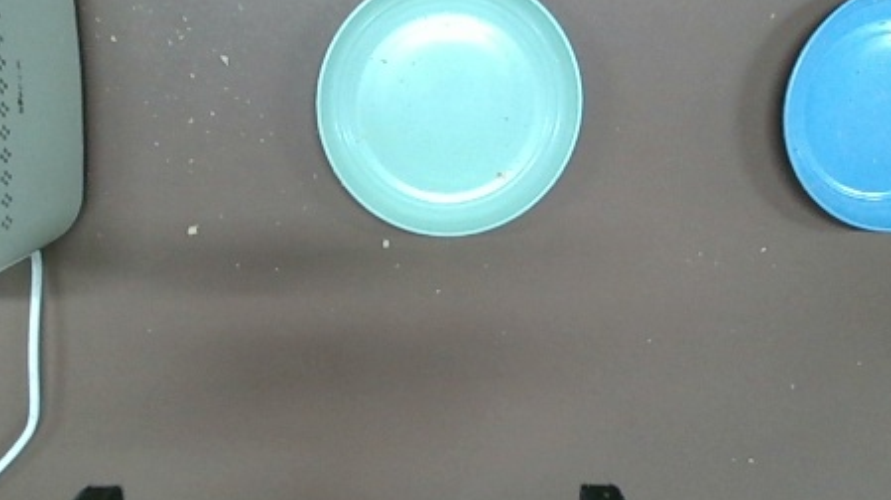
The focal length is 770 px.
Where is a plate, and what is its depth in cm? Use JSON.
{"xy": [447, 84], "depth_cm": 58.7}
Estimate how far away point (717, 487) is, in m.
0.675
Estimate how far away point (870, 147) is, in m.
0.614
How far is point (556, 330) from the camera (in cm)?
63.7
